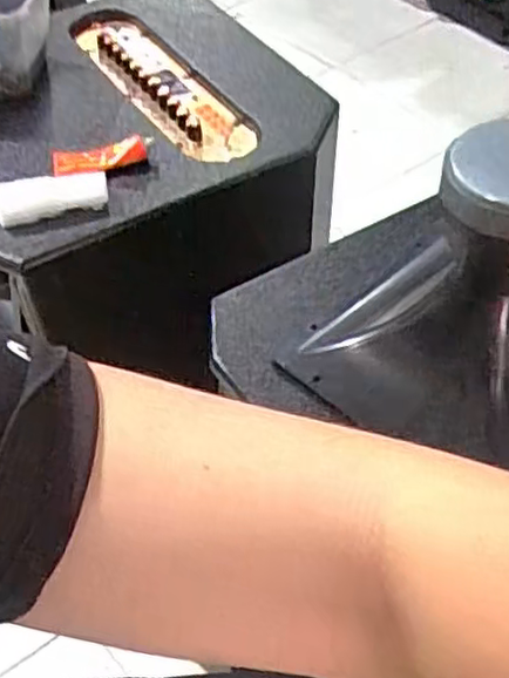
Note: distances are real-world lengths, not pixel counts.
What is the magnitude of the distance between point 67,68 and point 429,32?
120.0 cm

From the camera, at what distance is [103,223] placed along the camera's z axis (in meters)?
0.626

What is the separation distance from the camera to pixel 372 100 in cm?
179.1

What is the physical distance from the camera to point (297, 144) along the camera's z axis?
669mm

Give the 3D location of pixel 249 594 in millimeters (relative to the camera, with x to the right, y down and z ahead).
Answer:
(-1, 69, 205)

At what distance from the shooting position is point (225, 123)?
733 mm

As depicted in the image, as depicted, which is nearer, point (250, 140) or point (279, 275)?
point (279, 275)

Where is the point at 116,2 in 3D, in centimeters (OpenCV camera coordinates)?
(-14.1, -33.8, 83.3)

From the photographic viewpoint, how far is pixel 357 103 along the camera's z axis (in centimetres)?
179.4

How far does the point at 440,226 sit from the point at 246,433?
40.6 centimetres

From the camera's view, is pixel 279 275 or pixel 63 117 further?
pixel 63 117

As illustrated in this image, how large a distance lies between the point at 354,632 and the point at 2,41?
2.193 feet

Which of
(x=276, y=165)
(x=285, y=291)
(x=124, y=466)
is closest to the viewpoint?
(x=124, y=466)

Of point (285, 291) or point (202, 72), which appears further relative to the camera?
point (202, 72)

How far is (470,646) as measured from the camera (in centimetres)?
19.0

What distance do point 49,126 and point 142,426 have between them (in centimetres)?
55.4

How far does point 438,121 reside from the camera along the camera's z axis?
5.879ft

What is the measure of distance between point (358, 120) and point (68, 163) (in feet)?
3.892

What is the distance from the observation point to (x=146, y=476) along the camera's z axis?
20.6 cm

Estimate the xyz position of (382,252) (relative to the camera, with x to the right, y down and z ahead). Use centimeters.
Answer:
(9.3, -6.2, 58.6)

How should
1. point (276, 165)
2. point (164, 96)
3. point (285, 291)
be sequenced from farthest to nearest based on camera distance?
1. point (164, 96)
2. point (276, 165)
3. point (285, 291)

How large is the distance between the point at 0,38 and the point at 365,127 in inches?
47.06

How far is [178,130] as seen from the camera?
710 mm
